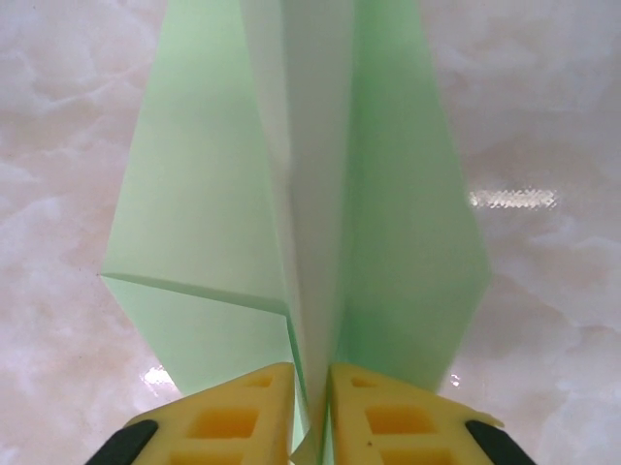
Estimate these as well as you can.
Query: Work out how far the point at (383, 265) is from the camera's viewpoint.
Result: 11.1 cm from the camera.
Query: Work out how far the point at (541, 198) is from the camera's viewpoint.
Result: 10.6 cm from the camera.
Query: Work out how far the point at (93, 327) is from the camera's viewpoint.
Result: 12.4 cm from the camera.
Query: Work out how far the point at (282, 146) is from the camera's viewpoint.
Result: 10.9 cm from the camera.
